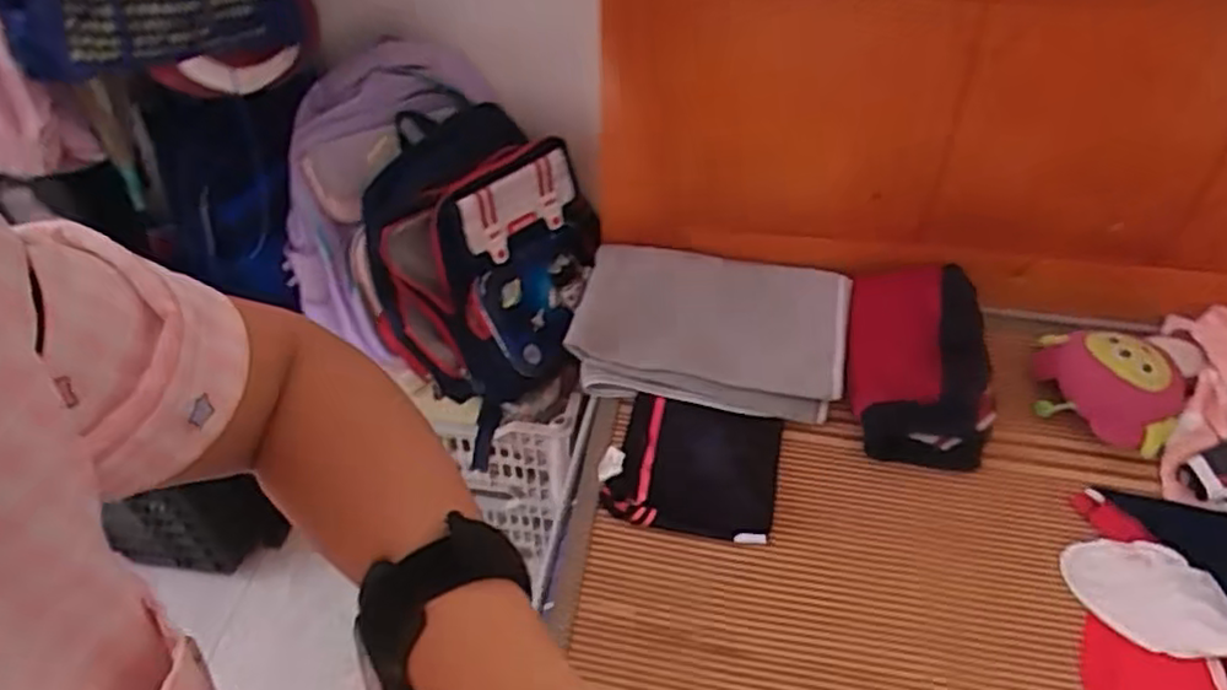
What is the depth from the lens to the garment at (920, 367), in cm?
103.6
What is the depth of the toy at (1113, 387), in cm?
100.4
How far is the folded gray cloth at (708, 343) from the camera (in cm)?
110.8
